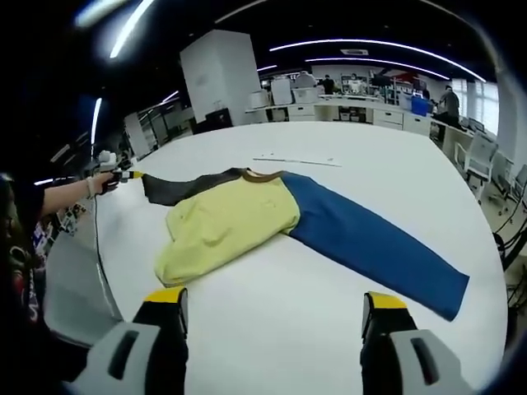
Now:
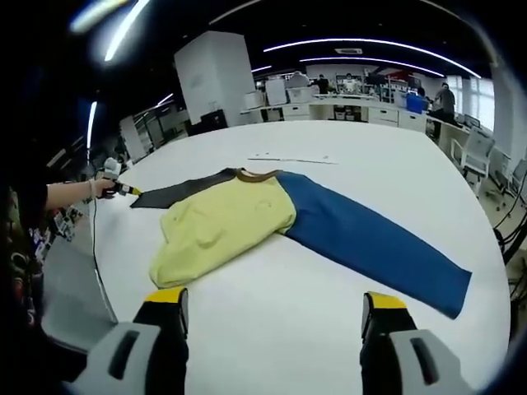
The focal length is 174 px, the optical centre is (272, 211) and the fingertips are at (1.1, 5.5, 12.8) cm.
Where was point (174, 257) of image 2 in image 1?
[180, 254]
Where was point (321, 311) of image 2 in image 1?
[323, 310]
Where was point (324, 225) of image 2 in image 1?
[327, 226]
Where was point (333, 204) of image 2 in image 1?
[336, 206]
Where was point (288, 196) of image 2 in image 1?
[293, 197]
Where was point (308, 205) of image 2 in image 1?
[312, 206]
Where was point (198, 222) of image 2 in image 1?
[204, 221]
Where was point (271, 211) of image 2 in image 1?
[276, 211]
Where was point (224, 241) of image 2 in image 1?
[230, 239]
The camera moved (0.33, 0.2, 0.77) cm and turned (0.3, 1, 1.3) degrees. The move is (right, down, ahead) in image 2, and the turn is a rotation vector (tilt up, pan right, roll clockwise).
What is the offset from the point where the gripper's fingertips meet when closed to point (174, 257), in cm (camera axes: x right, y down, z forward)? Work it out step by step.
Same point in image 1: (180, 254)
Lens distortion: too large to triangulate
Estimated depth ~ 21.7 cm
Right of the camera ~ -14.1 cm
Down from the camera ~ 6.7 cm
Offset = (right, down, depth) - fingertips = (-14.1, 6.7, 21.7) - (1.1, 5.5, 12.8) = (-15.2, 1.2, 8.9) cm
Between the fingers? no
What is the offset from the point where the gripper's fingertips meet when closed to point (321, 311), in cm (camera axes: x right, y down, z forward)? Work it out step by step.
Same point in image 1: (323, 310)
Lens distortion: too large to triangulate
Estimated depth ~ 16.4 cm
Right of the camera ~ 5.4 cm
Down from the camera ~ 11.1 cm
Offset = (right, down, depth) - fingertips = (5.4, 11.1, 16.4) - (1.1, 5.5, 12.8) = (4.3, 5.6, 3.6) cm
Between the fingers? no
